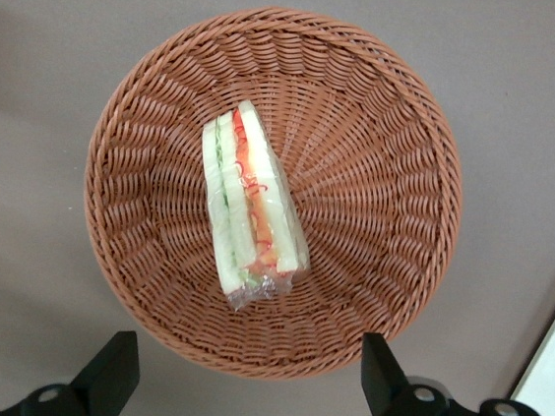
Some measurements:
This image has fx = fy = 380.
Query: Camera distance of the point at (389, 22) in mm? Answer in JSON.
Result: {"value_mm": 317}
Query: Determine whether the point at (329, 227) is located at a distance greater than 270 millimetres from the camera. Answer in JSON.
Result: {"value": true}
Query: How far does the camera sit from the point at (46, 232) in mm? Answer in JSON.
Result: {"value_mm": 363}
